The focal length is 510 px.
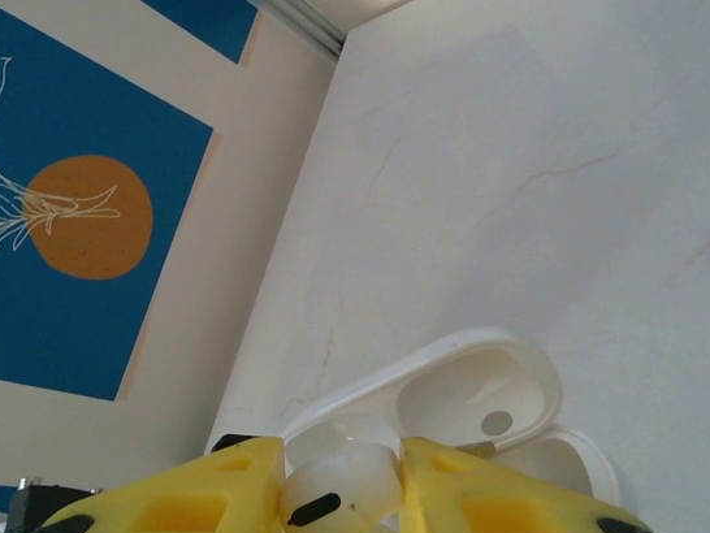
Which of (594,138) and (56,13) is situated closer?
(594,138)

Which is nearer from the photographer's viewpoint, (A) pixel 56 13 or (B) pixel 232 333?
(A) pixel 56 13

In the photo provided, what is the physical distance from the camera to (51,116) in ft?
2.023

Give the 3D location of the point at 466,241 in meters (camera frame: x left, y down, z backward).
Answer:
(-0.107, -0.024, -0.499)

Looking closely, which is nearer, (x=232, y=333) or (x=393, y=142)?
(x=393, y=142)

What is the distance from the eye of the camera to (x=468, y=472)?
0.077 metres

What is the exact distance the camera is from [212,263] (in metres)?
0.761

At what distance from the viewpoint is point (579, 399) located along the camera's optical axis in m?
0.369

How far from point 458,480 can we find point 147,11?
779 millimetres

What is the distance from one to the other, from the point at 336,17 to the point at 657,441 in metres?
0.750

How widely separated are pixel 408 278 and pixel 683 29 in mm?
309

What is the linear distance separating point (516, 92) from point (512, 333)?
0.817 feet

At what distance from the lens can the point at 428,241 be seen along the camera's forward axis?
535mm

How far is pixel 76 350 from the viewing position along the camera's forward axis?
2.110 feet

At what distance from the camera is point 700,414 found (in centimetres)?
31.4

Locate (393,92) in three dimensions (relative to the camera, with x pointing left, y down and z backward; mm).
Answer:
(-50, -227, -677)

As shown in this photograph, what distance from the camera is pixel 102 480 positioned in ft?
2.197
